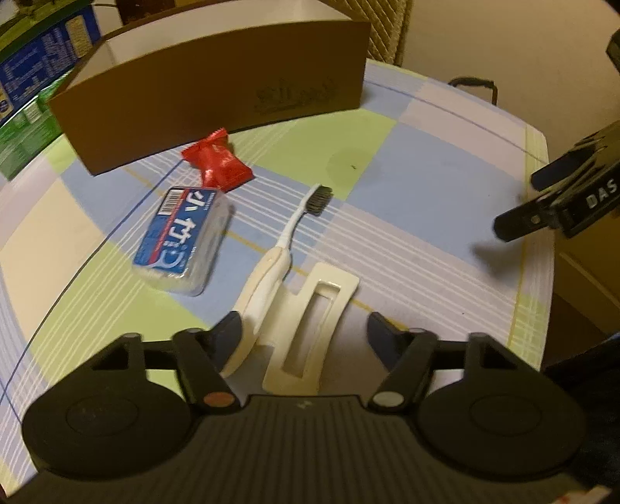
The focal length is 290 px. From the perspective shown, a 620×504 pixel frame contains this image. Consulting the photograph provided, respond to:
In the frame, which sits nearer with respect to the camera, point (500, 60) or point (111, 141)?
point (111, 141)

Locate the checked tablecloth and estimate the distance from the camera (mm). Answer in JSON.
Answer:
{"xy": [407, 186], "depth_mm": 259}

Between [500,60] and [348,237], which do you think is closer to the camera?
[348,237]

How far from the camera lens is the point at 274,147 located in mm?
287

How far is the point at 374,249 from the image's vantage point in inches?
8.87

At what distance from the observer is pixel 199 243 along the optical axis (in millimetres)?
200

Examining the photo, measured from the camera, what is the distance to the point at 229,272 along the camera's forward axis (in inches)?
8.54

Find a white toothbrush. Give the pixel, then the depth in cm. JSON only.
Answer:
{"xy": [285, 242], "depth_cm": 22.2}

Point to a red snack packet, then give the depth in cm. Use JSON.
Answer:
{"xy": [219, 159], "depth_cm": 24.6}

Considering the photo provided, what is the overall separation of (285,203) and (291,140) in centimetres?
8.8

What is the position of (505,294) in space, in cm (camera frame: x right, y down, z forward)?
(17.0, 3.6, 20.4)

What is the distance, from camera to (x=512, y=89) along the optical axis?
24.98 inches

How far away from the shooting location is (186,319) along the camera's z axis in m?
0.20

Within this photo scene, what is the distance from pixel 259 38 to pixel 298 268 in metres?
0.21

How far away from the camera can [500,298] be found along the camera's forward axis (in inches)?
7.98

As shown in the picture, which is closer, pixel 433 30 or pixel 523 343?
pixel 523 343

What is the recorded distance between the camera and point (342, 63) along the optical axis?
26.0cm

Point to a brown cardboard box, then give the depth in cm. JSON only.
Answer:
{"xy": [217, 92], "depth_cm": 25.0}

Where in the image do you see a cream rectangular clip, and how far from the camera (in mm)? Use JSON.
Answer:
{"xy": [310, 321], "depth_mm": 196}

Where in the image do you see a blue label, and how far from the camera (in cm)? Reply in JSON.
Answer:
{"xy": [182, 240], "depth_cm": 19.6}

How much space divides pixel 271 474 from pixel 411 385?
0.04m

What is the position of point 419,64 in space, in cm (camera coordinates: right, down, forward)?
(36.2, -60.5, 74.1)

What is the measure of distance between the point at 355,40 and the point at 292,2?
0.795ft
